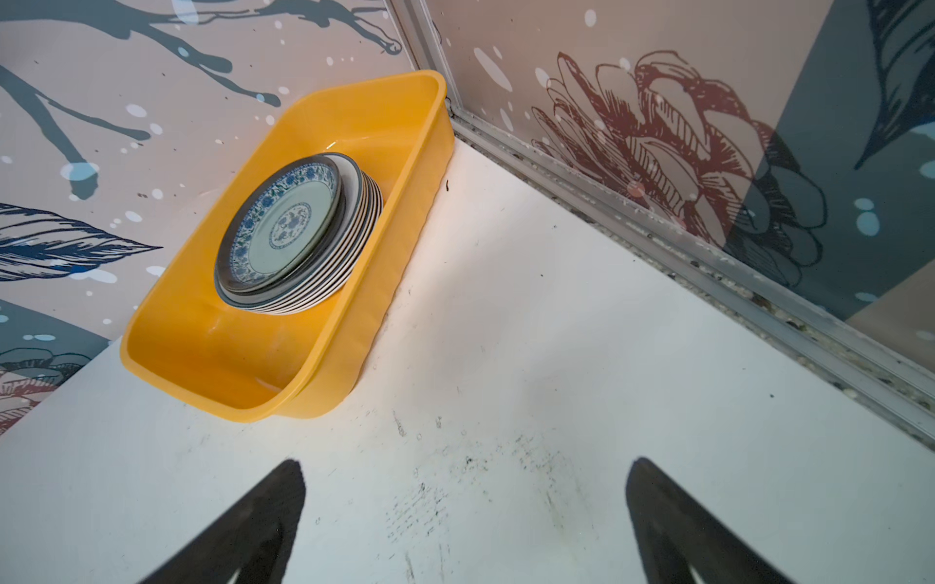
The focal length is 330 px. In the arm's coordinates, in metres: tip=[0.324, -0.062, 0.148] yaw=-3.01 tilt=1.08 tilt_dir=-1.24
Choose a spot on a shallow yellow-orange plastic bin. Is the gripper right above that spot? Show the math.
Shallow yellow-orange plastic bin: at (248, 366)
Spot straight below the gripper: (542, 496)
Error right in the image ≈ -0.278 m
Error up in the image ≈ 0.111 m
Image right, in the arm's axes = (cos(yaw), sin(yaw)) = (cos(-3.01), sin(-3.01)) = (-0.991, -0.131)
Image up, in the arm's axes = (-sin(yaw), cos(yaw)) = (0.131, -0.991)
Move = error right × image right + error up × image up = -0.278 × (-0.991, -0.131) + 0.111 × (0.131, -0.991) = (0.290, -0.074) m
Goal = tip + move = (0.324, -0.062) + (0.290, -0.074) = (0.614, -0.136) m
Length of the move = √(0.290² + (-0.074)²) = 0.299 m
Lined up (within 0.02 m)? 0.299 ≥ 0.02, so no
